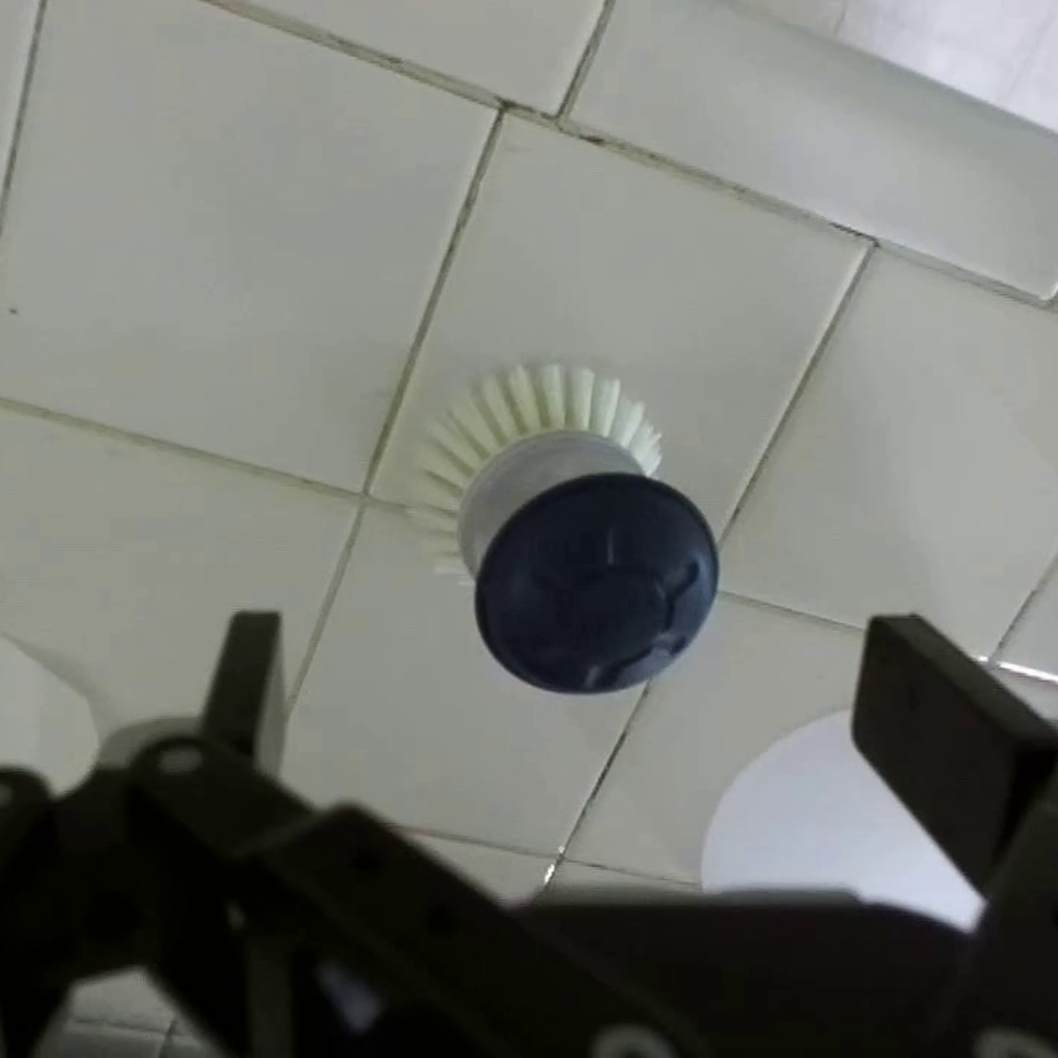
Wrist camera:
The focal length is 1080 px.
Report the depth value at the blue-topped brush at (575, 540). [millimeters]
239 mm

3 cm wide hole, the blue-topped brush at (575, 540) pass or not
nope

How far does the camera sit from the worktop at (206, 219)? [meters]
0.272 m

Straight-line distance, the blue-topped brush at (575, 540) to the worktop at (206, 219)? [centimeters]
12.3 cm

